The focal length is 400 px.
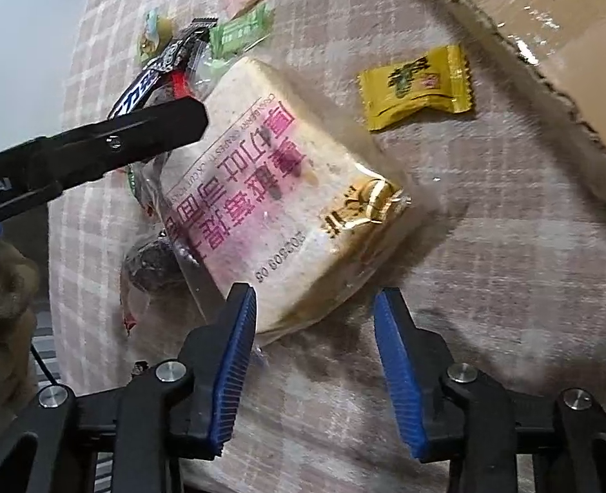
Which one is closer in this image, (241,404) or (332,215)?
(332,215)

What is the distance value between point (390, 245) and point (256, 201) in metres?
0.05

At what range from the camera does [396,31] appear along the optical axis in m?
0.15

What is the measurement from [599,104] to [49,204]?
0.47 metres

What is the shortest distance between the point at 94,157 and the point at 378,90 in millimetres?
111

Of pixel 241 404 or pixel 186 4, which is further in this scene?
pixel 186 4

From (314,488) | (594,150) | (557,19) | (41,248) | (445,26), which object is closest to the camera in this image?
(594,150)

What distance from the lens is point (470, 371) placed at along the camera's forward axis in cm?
7.9

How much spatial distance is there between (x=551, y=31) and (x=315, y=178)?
10.3 centimetres

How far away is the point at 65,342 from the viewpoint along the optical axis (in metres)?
0.35

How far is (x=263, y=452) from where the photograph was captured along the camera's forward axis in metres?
0.19

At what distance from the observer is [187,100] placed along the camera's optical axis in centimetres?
14.0

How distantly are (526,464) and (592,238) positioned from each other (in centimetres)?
9.0

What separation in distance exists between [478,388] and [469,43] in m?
0.13

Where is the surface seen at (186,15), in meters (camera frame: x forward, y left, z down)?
(0.231, 0.082, -0.156)

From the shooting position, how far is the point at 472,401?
0.231ft

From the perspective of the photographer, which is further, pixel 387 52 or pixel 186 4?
pixel 186 4

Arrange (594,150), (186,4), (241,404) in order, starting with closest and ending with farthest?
(594,150) < (241,404) < (186,4)

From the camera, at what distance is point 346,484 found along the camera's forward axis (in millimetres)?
164

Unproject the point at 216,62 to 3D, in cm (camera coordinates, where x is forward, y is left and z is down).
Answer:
(21.0, 5.2, -10.6)

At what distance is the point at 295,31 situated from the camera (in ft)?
0.58

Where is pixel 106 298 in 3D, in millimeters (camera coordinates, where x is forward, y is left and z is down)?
(285, 155, 45)

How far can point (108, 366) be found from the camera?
28.9 centimetres
